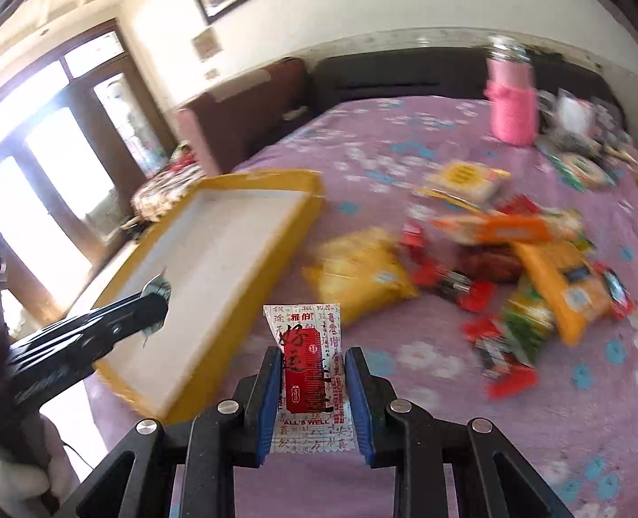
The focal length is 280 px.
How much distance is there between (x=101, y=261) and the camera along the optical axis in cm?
232.8

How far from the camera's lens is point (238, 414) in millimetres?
70

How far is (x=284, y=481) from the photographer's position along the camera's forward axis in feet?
0.441

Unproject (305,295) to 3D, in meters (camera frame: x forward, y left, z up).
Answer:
(0.247, 0.012, -0.033)

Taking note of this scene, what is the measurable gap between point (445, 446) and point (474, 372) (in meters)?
0.120

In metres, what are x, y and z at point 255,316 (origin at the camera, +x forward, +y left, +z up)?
(0.234, 0.056, -0.050)

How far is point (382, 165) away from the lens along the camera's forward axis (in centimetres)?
37.1

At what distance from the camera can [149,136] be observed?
2.586 meters

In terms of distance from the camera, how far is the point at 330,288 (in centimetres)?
21.9

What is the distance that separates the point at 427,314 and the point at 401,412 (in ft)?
0.459

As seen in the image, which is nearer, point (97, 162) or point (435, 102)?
point (435, 102)

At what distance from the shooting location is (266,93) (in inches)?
54.87

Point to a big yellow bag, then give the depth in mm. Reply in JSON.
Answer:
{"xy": [361, 271], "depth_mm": 214}

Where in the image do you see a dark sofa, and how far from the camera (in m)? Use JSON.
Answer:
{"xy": [394, 79], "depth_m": 1.230}

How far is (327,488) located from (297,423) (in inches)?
3.06

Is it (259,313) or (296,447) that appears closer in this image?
(296,447)

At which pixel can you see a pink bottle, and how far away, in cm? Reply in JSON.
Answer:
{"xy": [513, 106], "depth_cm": 29.7}

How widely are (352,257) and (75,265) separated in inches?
125.14

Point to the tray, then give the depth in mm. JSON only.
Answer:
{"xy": [300, 209], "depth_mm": 280}

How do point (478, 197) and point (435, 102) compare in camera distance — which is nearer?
point (478, 197)

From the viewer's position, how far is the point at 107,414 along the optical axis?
0.195 m
